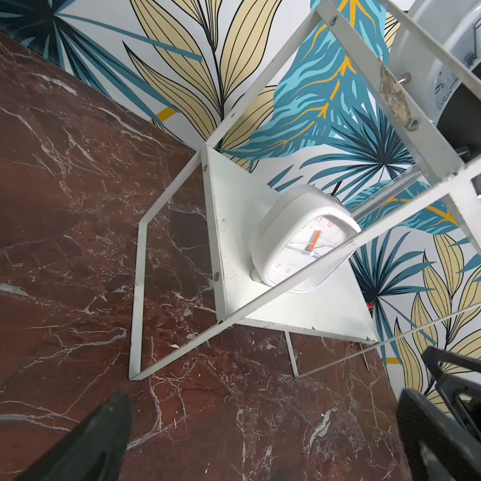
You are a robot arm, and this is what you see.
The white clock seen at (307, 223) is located 15.1 centimeters from the end effector's fingertips.
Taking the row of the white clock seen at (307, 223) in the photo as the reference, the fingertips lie below it.
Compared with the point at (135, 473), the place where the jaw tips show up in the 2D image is higher.
